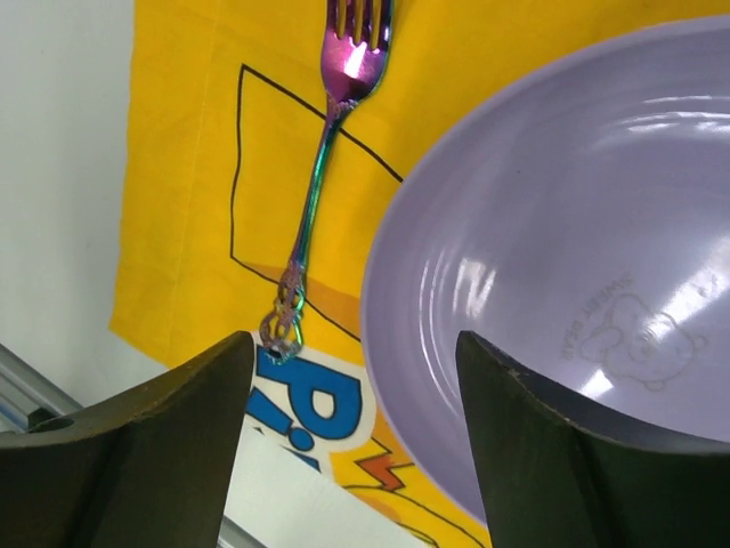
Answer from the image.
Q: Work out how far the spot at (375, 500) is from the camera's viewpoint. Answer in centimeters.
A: 25.6 centimeters
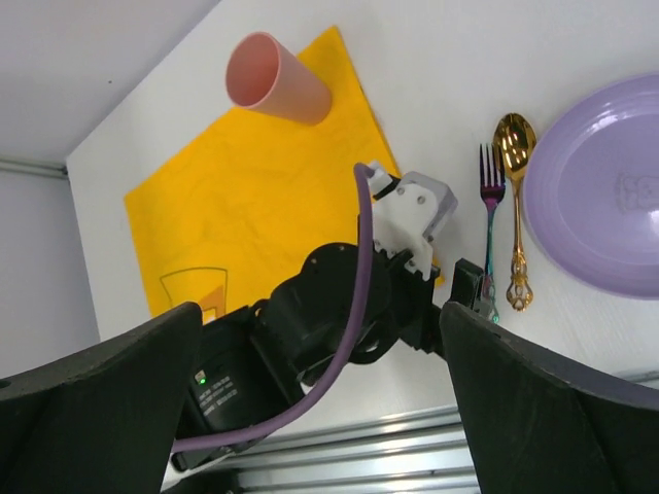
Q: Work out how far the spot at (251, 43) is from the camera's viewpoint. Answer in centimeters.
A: 47.1 centimeters
